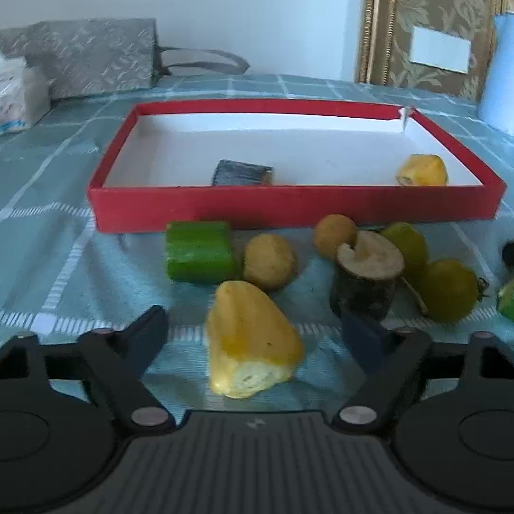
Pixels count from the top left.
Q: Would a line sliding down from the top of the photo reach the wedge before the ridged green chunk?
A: no
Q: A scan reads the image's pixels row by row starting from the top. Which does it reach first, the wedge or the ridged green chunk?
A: the ridged green chunk
